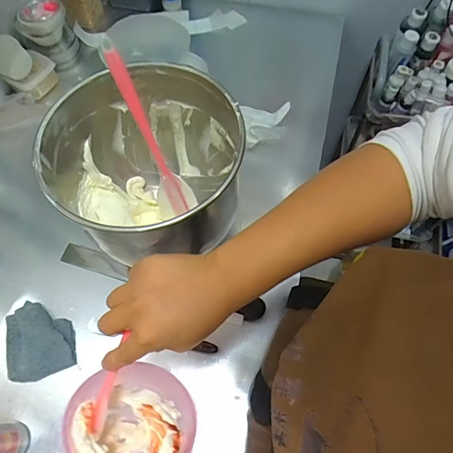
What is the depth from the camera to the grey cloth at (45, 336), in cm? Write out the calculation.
Edge pixels: (27, 300), (27, 382)
True size across the view ≈ 11.2 cm
Size in pixels = 382 - 300 = 82 px
Focal length ≈ 380 px
Depth = focal length * true size / size in pixels = 380 * 11.2 / 82 = 51.9 cm
